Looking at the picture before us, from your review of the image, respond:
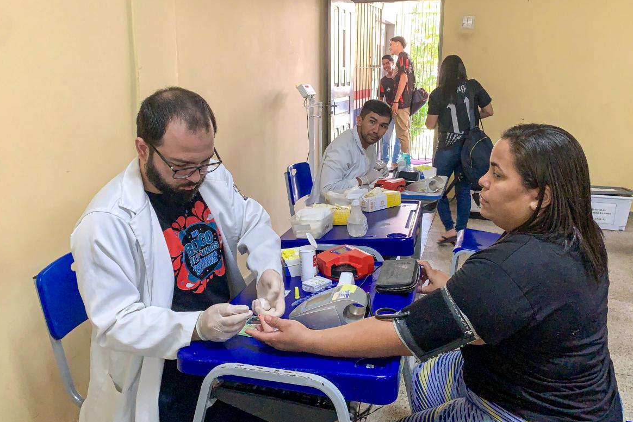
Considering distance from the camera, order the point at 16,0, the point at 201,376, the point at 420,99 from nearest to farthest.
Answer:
1. the point at 201,376
2. the point at 16,0
3. the point at 420,99

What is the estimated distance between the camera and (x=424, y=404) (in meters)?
1.46

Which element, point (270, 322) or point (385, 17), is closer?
point (270, 322)

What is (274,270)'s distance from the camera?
1469 millimetres

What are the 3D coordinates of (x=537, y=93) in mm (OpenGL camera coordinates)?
(2295, 1222, -5054)

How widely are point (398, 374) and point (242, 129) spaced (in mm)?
2354

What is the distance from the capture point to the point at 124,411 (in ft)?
4.19

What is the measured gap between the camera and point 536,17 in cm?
489

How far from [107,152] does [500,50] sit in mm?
4380

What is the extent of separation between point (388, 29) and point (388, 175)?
5271 mm

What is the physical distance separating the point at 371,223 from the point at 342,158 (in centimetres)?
93

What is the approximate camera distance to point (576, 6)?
15.7 feet

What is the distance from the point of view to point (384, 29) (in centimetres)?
775

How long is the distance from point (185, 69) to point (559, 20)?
4062mm

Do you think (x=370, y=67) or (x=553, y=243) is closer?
(x=553, y=243)

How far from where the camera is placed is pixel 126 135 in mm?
2031

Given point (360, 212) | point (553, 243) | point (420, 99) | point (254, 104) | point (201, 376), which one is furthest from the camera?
point (420, 99)

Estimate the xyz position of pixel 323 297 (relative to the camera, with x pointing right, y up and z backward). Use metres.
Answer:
(0.02, -0.22, -1.24)

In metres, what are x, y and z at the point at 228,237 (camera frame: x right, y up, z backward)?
(-0.30, -0.09, -1.65)

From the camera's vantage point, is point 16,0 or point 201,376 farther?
point 16,0

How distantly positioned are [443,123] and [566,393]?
3.18 metres

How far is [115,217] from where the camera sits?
122 centimetres

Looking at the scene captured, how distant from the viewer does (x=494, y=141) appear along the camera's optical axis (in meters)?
5.29
